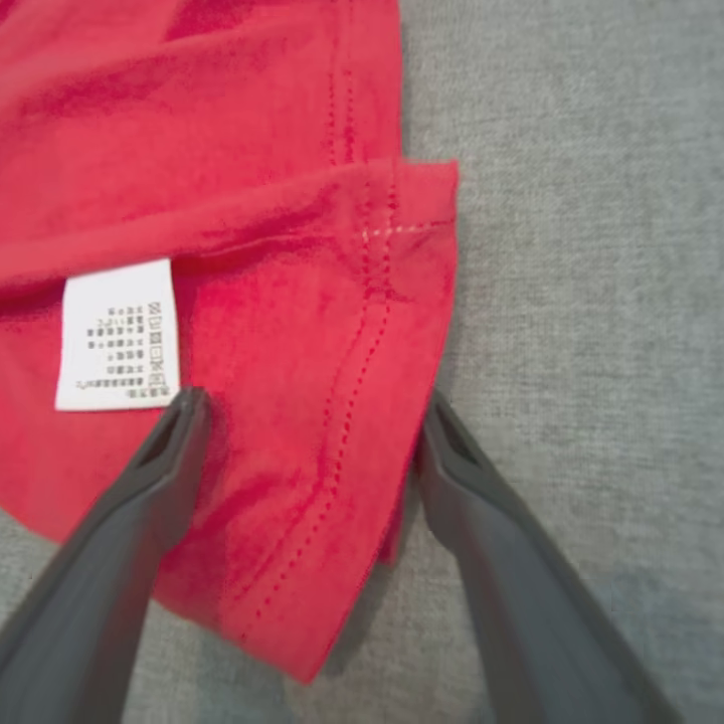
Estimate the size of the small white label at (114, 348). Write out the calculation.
Real span: about 3.3 cm
Endpoints: (111, 270), (118, 409)
Span in pixels = sqrt((118 - 111)^2 + (409 - 270)^2) = 139 px
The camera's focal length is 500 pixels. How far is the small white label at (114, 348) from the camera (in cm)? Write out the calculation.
Distance from the camera = focal length * real span / span in pixels = 500 * 3.3 / 139 = 11.9 cm
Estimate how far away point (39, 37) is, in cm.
17.2
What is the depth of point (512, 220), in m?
0.104
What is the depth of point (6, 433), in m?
0.124
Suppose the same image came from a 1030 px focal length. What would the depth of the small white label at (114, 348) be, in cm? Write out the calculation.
Distance from the camera = focal length * real span / span in pixels = 1030 * 3.3 / 139 = 24.5 cm
